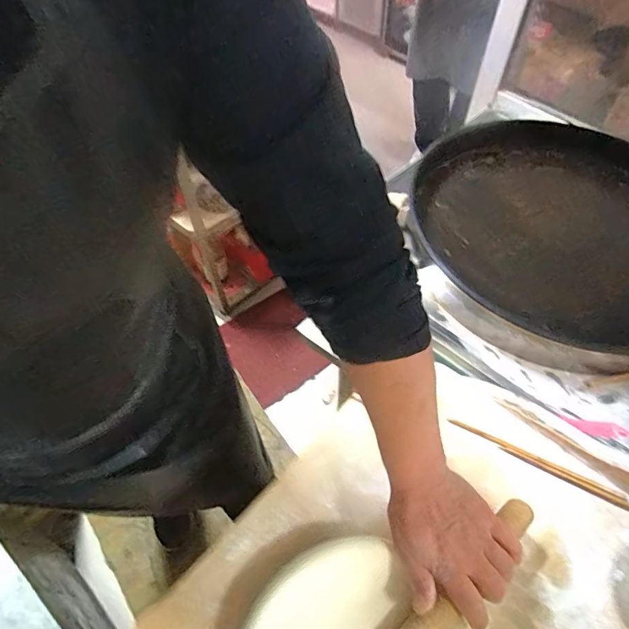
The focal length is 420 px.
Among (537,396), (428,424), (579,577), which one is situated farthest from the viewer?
(537,396)

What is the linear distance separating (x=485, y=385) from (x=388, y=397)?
0.855ft

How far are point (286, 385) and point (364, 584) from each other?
3.539 ft

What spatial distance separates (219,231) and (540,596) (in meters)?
0.490

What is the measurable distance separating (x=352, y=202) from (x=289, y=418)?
47.34 inches

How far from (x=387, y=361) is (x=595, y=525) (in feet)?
1.160

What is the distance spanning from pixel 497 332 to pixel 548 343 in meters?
0.086

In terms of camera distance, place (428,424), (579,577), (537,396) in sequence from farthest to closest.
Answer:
1. (537,396)
2. (579,577)
3. (428,424)

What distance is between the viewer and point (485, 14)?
1.485 m

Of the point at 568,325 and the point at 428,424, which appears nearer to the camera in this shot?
the point at 428,424

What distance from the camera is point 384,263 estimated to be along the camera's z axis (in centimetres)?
32.1

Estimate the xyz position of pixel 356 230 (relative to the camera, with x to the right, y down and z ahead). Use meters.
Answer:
(0.032, -0.059, 0.312)

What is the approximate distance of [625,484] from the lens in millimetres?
457

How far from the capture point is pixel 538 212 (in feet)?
2.551

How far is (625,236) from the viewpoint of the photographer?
75.0 cm

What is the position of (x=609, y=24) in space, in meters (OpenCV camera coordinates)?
(1.351, -1.308, 1.959)

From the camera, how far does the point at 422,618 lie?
0.350 meters

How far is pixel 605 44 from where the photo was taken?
6.547 ft

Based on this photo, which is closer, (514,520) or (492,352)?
(514,520)

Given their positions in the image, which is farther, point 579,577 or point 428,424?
point 579,577

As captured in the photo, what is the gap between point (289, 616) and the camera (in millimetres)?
390

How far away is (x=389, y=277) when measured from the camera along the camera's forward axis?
326 mm

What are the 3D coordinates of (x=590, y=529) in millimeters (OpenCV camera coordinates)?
(325, 254, 440)
